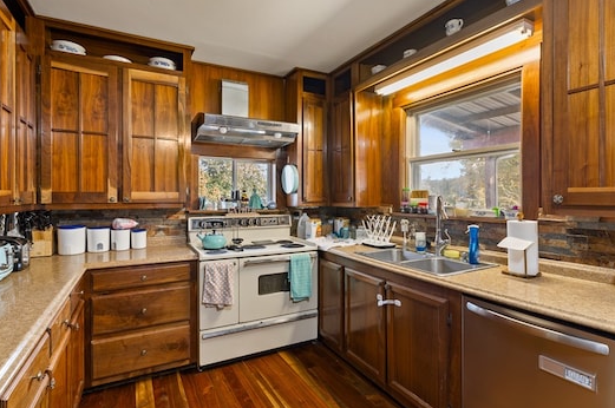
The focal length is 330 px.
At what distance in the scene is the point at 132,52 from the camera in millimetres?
2830

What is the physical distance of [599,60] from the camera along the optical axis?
4.91 ft

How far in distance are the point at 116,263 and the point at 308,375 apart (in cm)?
162

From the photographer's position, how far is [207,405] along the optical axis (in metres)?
2.16

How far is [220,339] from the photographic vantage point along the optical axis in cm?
259

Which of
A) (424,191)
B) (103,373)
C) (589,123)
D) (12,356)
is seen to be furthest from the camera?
(424,191)

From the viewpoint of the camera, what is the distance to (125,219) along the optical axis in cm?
268

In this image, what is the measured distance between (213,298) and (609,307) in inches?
89.5

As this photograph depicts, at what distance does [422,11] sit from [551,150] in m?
1.33

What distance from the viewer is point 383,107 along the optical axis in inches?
128

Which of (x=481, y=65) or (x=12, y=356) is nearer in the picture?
(x=12, y=356)

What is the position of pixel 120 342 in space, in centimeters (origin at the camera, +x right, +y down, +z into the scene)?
(-130, 96, 228)

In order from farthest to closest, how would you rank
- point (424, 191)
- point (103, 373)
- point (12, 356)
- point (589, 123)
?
point (424, 191) > point (103, 373) > point (589, 123) > point (12, 356)

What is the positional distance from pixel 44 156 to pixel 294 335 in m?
2.41

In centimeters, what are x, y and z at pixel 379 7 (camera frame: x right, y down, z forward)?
(49, -136, 223)

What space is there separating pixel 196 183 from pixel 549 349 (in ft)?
9.27

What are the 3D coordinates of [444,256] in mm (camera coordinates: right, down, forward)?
(978, 373, 2393)

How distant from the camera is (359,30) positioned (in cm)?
255

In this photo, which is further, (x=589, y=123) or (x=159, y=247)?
(x=159, y=247)

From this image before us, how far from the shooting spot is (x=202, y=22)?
2.40m

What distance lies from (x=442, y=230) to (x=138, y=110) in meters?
2.63

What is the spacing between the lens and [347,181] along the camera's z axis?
3.24 m

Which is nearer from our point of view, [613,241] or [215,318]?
[613,241]
